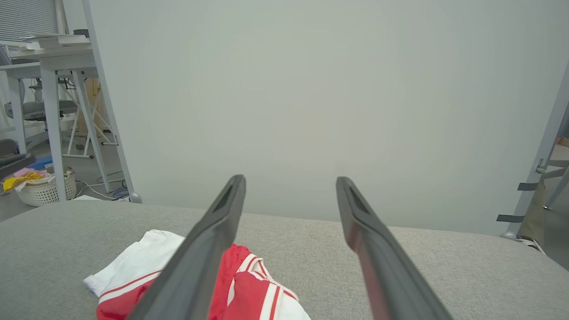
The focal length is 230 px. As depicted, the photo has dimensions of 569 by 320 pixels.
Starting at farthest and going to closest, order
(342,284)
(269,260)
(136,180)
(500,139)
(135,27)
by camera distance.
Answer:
(136,180), (135,27), (500,139), (269,260), (342,284)

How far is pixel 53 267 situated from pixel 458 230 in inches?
34.25

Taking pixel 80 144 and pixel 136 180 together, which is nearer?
pixel 136 180

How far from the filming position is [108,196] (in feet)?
4.393

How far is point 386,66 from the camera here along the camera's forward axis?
1.711 feet

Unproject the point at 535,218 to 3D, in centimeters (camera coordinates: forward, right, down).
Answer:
(57.7, 66.8, 15.7)

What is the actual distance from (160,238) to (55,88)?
42.62 inches

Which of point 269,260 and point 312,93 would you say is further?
point 312,93

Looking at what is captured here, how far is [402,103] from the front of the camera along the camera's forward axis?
0.542 meters

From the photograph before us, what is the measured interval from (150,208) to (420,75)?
2.213ft

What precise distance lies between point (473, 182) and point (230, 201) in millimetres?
692

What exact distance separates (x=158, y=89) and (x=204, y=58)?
0.180 m

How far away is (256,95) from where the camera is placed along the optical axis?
1.993 ft

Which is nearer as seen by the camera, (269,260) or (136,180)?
(269,260)

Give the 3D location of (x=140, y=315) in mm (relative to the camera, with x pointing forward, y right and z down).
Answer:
(51, -34, 36)

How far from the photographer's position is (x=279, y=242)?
37.8 centimetres

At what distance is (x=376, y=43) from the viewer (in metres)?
0.509

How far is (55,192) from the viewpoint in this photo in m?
1.226

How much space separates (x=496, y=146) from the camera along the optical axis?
53.0 cm

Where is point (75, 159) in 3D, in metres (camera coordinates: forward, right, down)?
(2.106, -2.005, -0.009)

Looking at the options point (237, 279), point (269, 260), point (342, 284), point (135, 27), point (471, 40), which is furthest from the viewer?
point (135, 27)

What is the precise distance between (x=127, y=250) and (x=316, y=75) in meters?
0.516

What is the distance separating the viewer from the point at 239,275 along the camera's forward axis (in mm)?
262
